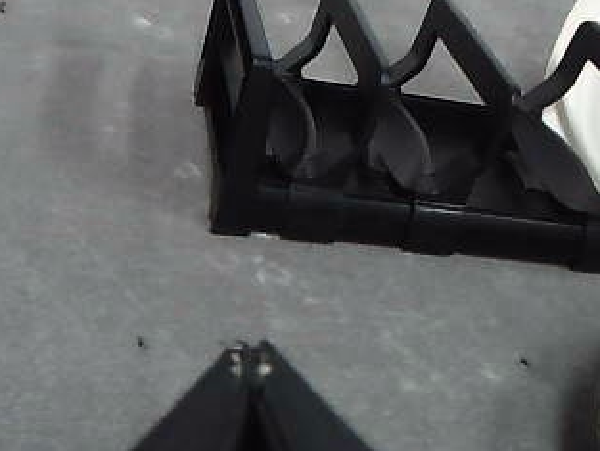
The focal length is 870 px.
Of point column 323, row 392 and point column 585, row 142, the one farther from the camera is point column 585, row 142.
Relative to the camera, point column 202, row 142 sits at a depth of 41 cm.
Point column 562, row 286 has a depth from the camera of 40 cm.
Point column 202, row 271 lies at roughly 34 cm from the camera.
